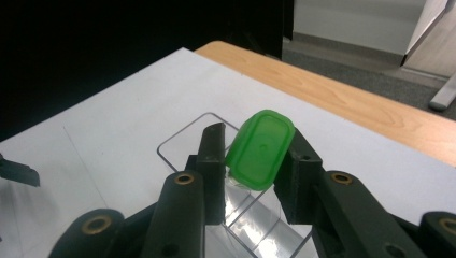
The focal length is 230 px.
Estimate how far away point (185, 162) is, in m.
0.311
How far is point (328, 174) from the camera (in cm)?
7.3
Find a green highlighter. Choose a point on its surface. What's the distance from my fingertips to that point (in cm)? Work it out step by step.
Where the fingertips would meet: at (246, 142), depth ≈ 11.2 cm
Green highlighter: at (260, 145), depth ≈ 8.0 cm
Ahead = object depth - fingertip depth = 8.0 - 11.2 = -3.2 cm
Right of the fingertips ≈ 0.3 cm
Down from the fingertips ≈ -0.1 cm
Distance = √(ahead² + right² + down²) = √((-3.2)² + 0.3² + (-0.1)²) = 3.2 cm
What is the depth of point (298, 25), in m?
1.882
